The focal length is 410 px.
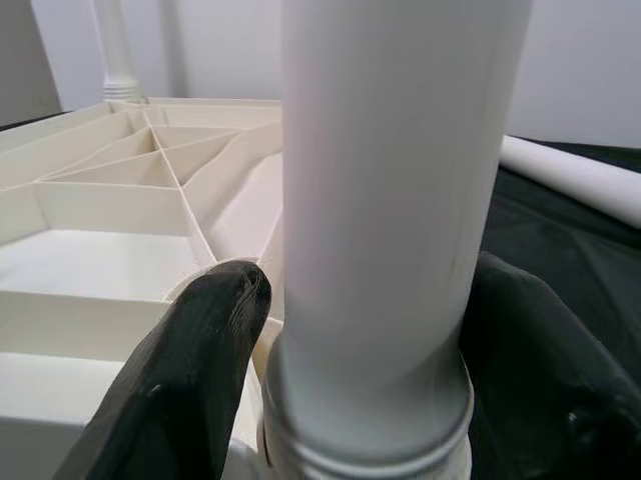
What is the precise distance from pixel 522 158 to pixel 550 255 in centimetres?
14.0

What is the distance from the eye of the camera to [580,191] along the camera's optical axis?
0.978 ft

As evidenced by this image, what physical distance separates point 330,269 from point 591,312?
0.636 ft

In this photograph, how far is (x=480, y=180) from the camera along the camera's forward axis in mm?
62

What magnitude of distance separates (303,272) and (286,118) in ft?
0.087

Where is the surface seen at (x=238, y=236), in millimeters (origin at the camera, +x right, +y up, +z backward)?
(-55, 0, -271)

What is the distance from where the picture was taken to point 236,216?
29.4 centimetres

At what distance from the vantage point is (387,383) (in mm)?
73

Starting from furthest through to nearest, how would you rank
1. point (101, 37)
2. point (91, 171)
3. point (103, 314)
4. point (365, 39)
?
point (101, 37) > point (91, 171) > point (103, 314) > point (365, 39)

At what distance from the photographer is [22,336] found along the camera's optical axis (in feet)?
0.527

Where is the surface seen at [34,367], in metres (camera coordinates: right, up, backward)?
(-0.112, -0.052, -0.158)

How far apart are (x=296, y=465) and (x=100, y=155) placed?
0.920ft

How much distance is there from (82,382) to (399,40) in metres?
0.162

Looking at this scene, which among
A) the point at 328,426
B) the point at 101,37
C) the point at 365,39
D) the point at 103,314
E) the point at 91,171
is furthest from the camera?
the point at 101,37

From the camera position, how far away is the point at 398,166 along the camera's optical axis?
6.0 cm

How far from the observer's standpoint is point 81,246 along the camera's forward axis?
0.251m

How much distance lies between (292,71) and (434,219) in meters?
0.032

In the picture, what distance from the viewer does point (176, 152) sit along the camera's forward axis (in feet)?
0.992

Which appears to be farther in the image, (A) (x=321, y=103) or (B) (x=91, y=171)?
(B) (x=91, y=171)

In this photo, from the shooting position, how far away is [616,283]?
0.223 metres

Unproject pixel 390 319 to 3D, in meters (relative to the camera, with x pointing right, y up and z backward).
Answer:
(0.012, -0.014, -0.068)

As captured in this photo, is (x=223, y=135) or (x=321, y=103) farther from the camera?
(x=223, y=135)

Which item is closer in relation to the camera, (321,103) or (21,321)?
(321,103)
